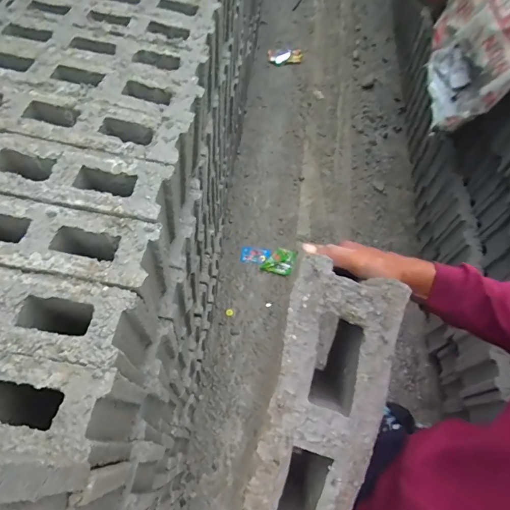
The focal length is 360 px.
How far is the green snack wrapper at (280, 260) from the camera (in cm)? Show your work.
Endpoints: (261, 263), (290, 272)
True span ≈ 13.4 cm
Span in the image = √((290 − 261)² + (272 − 263)²) = 30 px
Distance from the camera = focal length × true span ÷ span in the image = 360 × 13.4 ÷ 30 = 160.8 cm
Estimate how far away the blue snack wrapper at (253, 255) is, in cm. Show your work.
Endpoints: (240, 252), (270, 255)
True span ≈ 13.4 cm
Span in the image = √((270 − 240)² + (255 − 252)²) = 30 px
Distance from the camera = focal length × true span ÷ span in the image = 360 × 13.4 ÷ 30 = 160.8 cm
